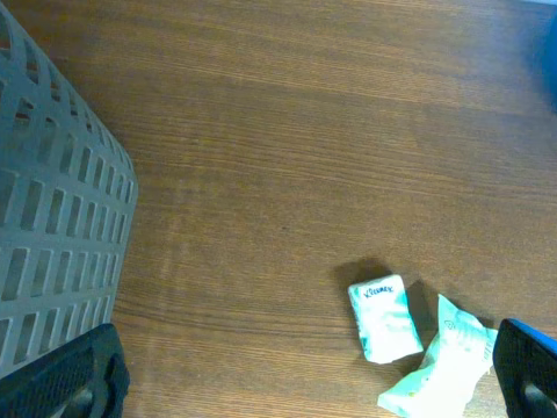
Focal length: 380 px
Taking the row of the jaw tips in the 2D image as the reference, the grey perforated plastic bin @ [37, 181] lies above it.
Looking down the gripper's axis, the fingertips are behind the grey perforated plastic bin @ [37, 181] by 0.13m.
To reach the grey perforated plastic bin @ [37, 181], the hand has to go left.
